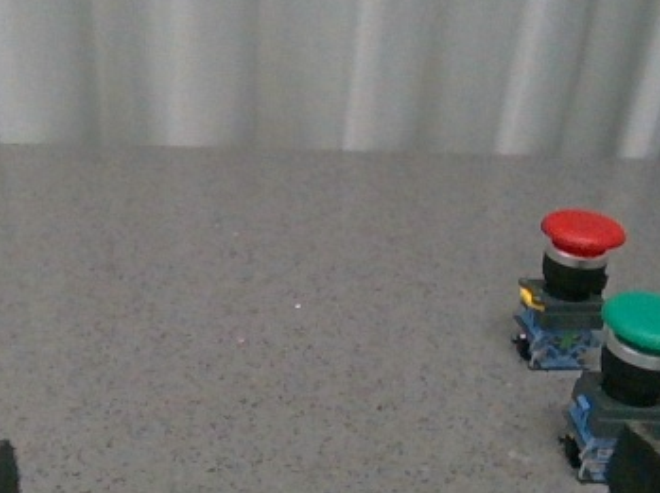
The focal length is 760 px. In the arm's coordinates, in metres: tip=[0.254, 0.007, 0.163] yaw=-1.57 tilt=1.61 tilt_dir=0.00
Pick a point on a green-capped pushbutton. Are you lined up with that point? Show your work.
Green-capped pushbutton: pixel (651, 327)
Where the gripper would land if lowered straight down: below the image
Gap right in the image ≈ 0.150 m
Gap up in the image ≈ 0.161 m
Image right, in the arm's axes = (cos(yaw), sin(yaw)) = (cos(-1.57), sin(-1.57)) = (0.001, -1.000)
Image up, in the arm's axes = (-sin(yaw), cos(yaw)) = (1.000, 0.001)
Move = gap right · image right + gap up · image up = 0.150 · (0.001, -1.000) + 0.161 · (1.000, 0.001) = (0.161, -0.150) m
Target = tip + move = (0.254, 0.007) + (0.161, -0.150) = (0.415, -0.143) m
Length of the move = √(0.161² + (-0.150)²) = 0.220 m
Lined up (within 0.02 m)? 0.220 ≥ 0.02, so no
